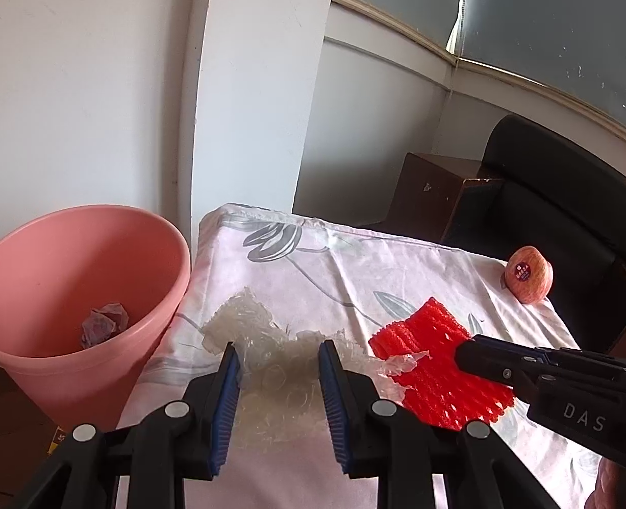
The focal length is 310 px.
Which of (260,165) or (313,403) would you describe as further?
(260,165)

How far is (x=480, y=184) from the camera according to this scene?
0.800 meters

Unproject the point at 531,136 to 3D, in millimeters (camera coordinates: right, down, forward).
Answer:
(864, -470, 953)

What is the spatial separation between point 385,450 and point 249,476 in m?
0.128

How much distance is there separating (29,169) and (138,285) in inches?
16.35

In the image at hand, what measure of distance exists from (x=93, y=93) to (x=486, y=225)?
4.018 ft

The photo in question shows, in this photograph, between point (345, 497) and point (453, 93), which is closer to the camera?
point (345, 497)

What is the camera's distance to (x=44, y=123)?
39.9 cm

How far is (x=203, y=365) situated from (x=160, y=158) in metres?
0.567

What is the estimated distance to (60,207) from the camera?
50.4cm

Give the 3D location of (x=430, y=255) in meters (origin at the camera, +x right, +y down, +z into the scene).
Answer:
(0.163, -0.001, 0.414)

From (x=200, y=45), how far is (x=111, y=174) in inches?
12.89

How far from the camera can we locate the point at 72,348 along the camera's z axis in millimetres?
313

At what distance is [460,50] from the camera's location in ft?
3.841

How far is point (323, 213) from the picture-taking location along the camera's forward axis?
49.34 inches

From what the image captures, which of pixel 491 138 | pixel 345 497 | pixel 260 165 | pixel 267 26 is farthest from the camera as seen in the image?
pixel 491 138

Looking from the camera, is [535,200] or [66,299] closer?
[66,299]

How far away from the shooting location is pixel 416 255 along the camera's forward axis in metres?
0.410

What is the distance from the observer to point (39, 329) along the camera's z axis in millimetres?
257

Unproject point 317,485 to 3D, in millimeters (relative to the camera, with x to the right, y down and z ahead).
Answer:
(6, 137, 152)

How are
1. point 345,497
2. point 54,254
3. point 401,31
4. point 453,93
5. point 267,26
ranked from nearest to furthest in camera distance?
point 345,497 → point 54,254 → point 267,26 → point 401,31 → point 453,93

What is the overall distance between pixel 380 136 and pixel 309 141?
37.7cm

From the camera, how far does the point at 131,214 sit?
0.984 ft
